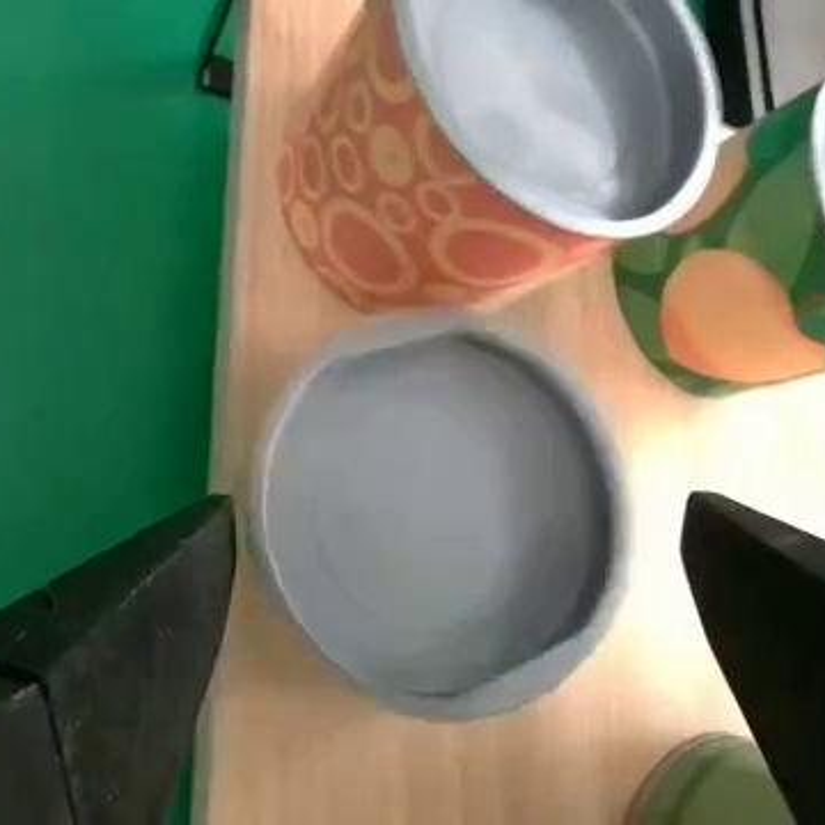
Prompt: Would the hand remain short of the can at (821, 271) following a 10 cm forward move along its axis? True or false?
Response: false

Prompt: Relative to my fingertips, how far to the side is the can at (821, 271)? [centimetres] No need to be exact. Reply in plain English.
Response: Measured left/right from the fingertips, the can at (821, 271) sits 7 cm right.

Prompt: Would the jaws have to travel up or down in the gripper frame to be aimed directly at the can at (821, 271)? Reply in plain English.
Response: For pointing at the can at (821, 271), the required vertical shift in the gripper's frame is up.

